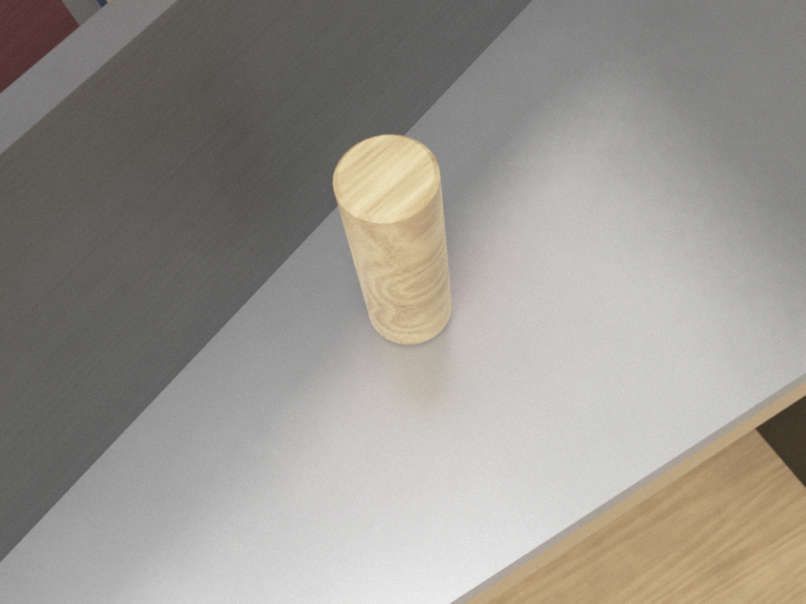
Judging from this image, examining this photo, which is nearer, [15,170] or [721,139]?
[15,170]

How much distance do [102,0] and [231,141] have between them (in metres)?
0.14

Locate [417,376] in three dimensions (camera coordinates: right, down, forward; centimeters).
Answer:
(0.5, 2.4, 28.3)

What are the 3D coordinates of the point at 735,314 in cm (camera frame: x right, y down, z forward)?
(10.7, 0.4, 28.3)

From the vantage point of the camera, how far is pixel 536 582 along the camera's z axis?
3.361 ft

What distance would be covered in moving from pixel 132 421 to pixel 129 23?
135 millimetres

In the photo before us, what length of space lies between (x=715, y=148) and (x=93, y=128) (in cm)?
21.5

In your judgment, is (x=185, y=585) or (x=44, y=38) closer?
(x=44, y=38)

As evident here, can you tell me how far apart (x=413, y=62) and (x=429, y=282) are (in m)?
0.09

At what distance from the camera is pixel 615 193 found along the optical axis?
308 millimetres

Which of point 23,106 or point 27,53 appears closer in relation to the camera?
point 23,106

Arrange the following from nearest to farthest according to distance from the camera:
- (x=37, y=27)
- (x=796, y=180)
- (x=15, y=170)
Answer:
1. (x=15, y=170)
2. (x=37, y=27)
3. (x=796, y=180)

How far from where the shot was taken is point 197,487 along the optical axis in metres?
0.27

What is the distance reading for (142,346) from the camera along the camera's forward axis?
266mm

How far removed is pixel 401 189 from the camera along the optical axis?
22.4cm

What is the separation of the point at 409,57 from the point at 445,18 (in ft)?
0.07

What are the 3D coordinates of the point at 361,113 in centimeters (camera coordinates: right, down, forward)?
(-1.4, -6.3, 29.5)

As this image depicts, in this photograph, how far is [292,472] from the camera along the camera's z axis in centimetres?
27.2

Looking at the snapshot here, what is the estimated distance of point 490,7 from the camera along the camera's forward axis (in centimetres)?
32.8

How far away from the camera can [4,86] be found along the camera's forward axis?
232 millimetres

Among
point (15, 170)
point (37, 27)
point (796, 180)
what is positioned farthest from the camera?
point (796, 180)

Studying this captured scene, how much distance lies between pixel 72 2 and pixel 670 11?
0.25 metres

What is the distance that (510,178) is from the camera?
0.32m
